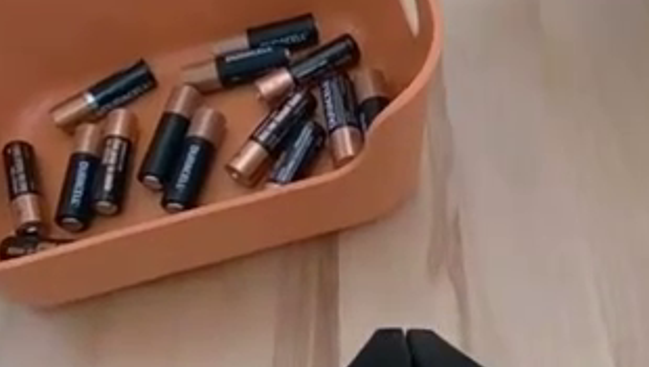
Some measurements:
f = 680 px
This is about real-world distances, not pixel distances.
Distance between the point at x=63, y=162 and the point at x=545, y=137 please
20.8 centimetres
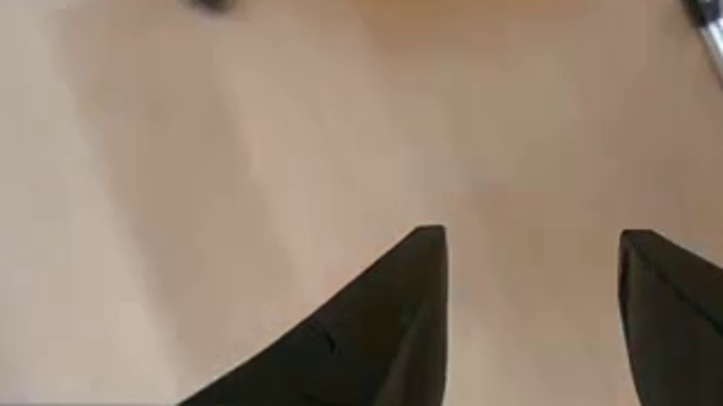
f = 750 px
Distance between the point at x=141, y=225 and the point at x=285, y=203 please
4.8 centimetres
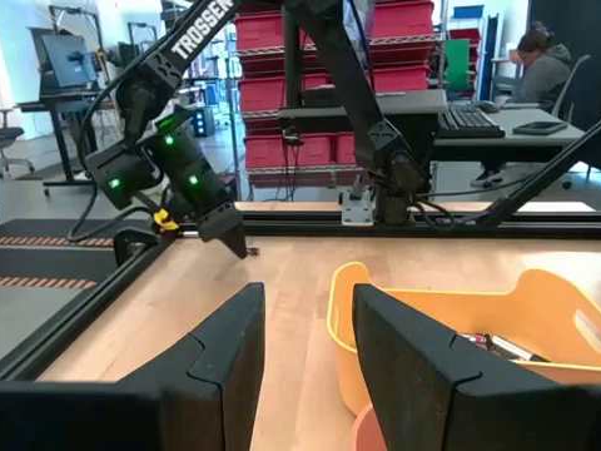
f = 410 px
Distance between the point at x=432, y=51 and the point at x=242, y=74 please
107.8 centimetres
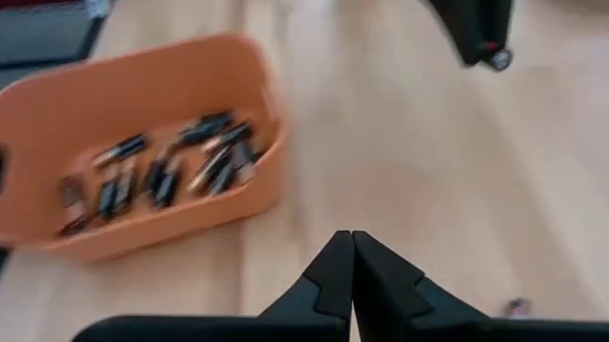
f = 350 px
Distance between the point at x=134, y=161 and the point at x=454, y=195 please
26.7 centimetres
